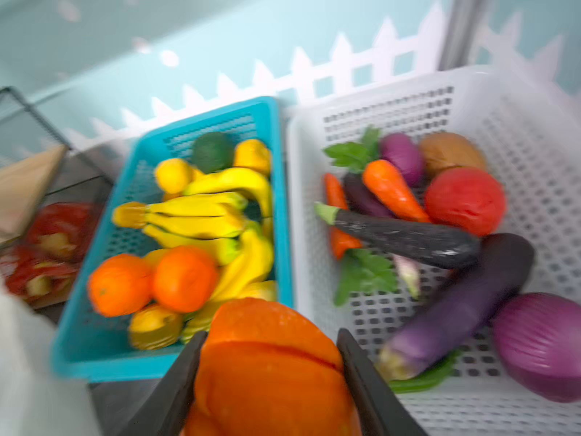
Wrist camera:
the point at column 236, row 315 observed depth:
0.081 meters
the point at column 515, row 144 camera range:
0.285 meters
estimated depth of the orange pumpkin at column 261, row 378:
0.068 meters
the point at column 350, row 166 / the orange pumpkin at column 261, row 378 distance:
0.292 meters
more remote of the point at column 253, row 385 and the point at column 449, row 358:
the point at column 449, row 358
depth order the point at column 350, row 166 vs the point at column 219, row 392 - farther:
the point at column 350, row 166
